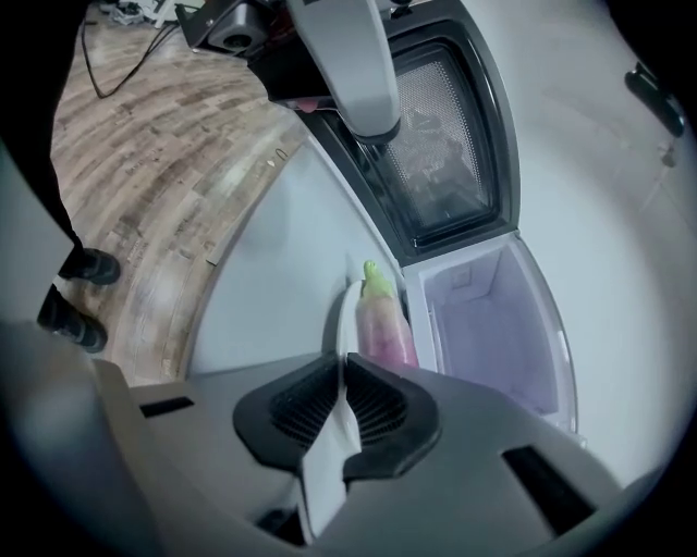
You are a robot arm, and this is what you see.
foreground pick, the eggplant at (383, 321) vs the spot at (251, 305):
the spot at (251, 305)
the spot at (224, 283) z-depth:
70 millimeters
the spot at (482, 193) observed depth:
194 millimeters
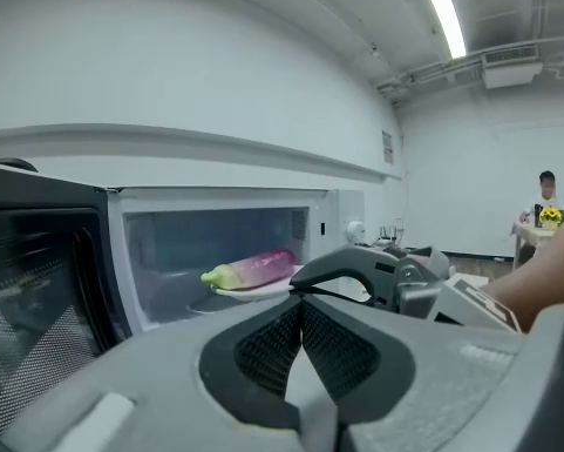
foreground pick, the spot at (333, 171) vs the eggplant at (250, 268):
the eggplant at (250, 268)
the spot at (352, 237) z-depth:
323 millimeters
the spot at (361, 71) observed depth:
2014 millimeters
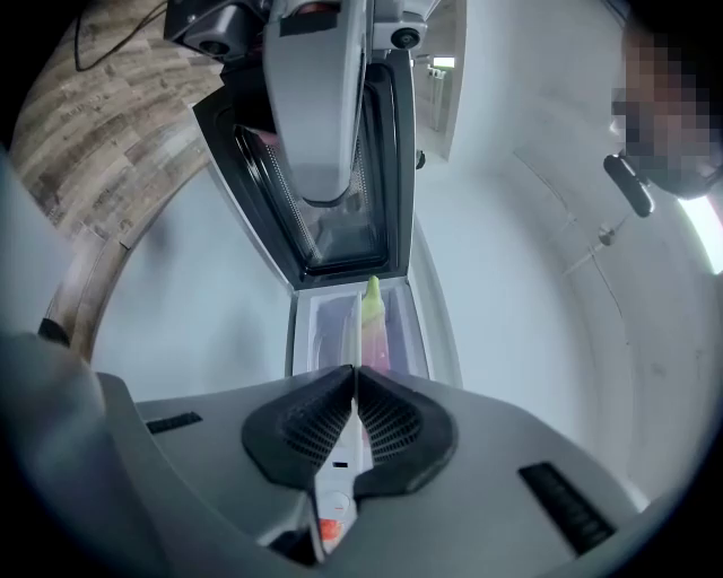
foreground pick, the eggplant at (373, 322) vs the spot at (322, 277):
the eggplant at (373, 322)
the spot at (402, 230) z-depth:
248 millimeters
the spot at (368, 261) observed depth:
315 millimeters
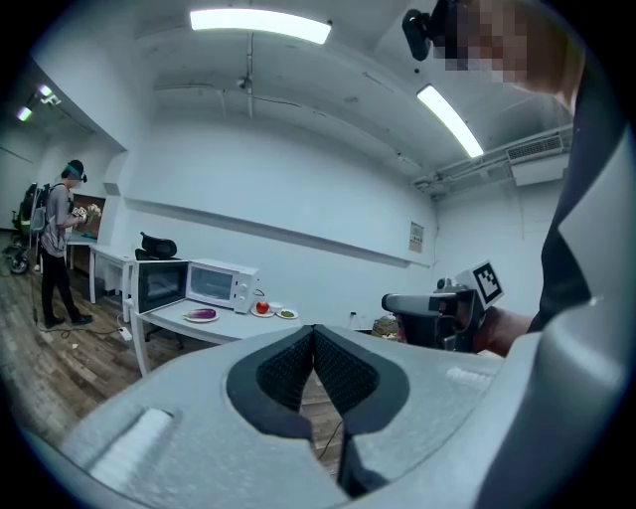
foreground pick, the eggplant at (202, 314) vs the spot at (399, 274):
the eggplant at (202, 314)
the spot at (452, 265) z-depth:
2422 millimeters
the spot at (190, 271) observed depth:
771 millimeters
